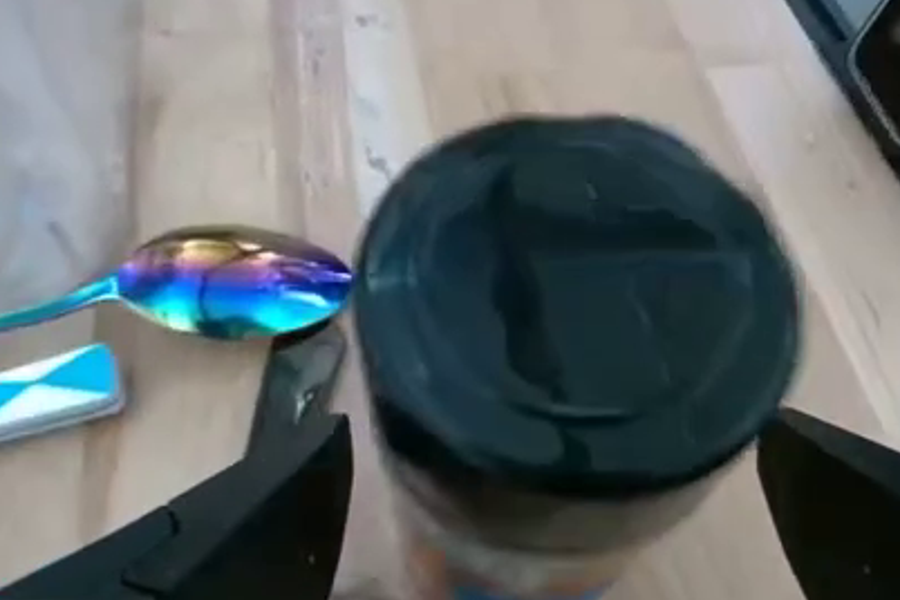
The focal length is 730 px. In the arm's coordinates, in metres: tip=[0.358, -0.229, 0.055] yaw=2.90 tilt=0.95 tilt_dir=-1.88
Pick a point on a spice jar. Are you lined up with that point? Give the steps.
Spice jar: at (572, 381)
Where the gripper would land, going straight down: (549, 433)
Offset right in the picture ~ -0.005 m, ignoring height (the point only appears right of the landing spot because of the viewpoint)
Offset up in the picture ~ -0.013 m, ignoring height (the point only appears above the landing spot because of the viewpoint)
Picture right, in the arm's axes = (cos(yaw), sin(yaw)) = (cos(2.90), sin(2.90)) = (-0.971, 0.239)
Picture up, in the arm's axes = (-sin(yaw), cos(yaw)) = (-0.239, -0.971)
Move = offset right * picture right + offset up * picture up = -0.005 * (-0.971, 0.239) + (-0.013) * (-0.239, -0.971) = (0.008, 0.011) m
New position = tip + move = (0.358, -0.229) + (0.008, 0.011) = (0.366, -0.218) m
Distance to move = sqrt(0.008**2 + 0.011**2) = 0.014 m
Lined up (within 0.02 m)? 0.014 < 0.02, so yes
